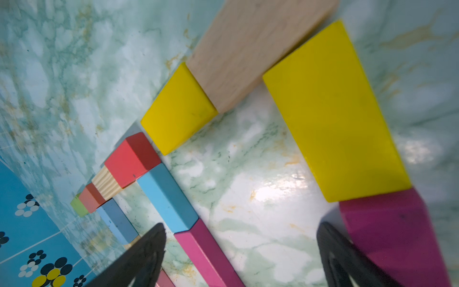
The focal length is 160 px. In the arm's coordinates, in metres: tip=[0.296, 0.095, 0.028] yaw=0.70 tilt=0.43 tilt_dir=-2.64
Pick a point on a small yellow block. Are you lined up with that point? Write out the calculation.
Small yellow block: pixel (178, 109)
Going straight down, the gripper lands at: (251, 206)
Error right in the image ~ -0.040 m
Error up in the image ~ 0.064 m
Image right, in the arm's axes = (cos(yaw), sin(yaw)) = (cos(0.70), sin(0.70)) = (0.765, 0.644)
Image up, in the arm's axes = (-sin(yaw), cos(yaw)) = (-0.644, 0.765)
Move = error right * image right + error up * image up = -0.040 * (0.765, 0.644) + 0.064 * (-0.644, 0.765) = (-0.072, 0.023) m
New position = tip + move = (0.296, 0.095) + (-0.072, 0.023) = (0.224, 0.118) m
Distance to move = sqrt((-0.072)**2 + 0.023**2) = 0.076 m
Lined up (within 0.02 m)? 0.076 >= 0.02, so no
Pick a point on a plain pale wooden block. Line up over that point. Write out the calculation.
Plain pale wooden block: pixel (248, 49)
Going straight down, the gripper lands at: (251, 206)
Error right in the image ~ 0.000 m
Error up in the image ~ 0.090 m
Image right, in the arm's axes = (cos(yaw), sin(yaw)) = (cos(0.70), sin(0.70)) = (0.765, 0.644)
Image up, in the arm's axes = (-sin(yaw), cos(yaw)) = (-0.644, 0.765)
Move = error right * image right + error up * image up = 0.000 * (0.765, 0.644) + 0.090 * (-0.644, 0.765) = (-0.058, 0.069) m
New position = tip + move = (0.296, 0.095) + (-0.058, 0.069) = (0.238, 0.164) m
Distance to move = sqrt((-0.058)**2 + 0.069**2) = 0.090 m
Lined up already (within 0.02 m)? 0.090 >= 0.02, so no
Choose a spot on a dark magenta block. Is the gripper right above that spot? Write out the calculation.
Dark magenta block: pixel (397, 236)
Going straight down, the gripper lands at: (251, 206)
Error right in the image ~ 0.065 m
Error up in the image ~ 0.028 m (measured in the arm's xy plane; from this camera angle, the point appears below the landing spot)
Image right, in the arm's axes = (cos(yaw), sin(yaw)) = (cos(0.70), sin(0.70)) = (0.765, 0.644)
Image up, in the arm's axes = (-sin(yaw), cos(yaw)) = (-0.644, 0.765)
Move = error right * image right + error up * image up = 0.065 * (0.765, 0.644) + 0.028 * (-0.644, 0.765) = (0.032, 0.063) m
New position = tip + move = (0.296, 0.095) + (0.032, 0.063) = (0.328, 0.158) m
Distance to move = sqrt(0.032**2 + 0.063**2) = 0.071 m
Lined up (within 0.02 m)? 0.071 >= 0.02, so no
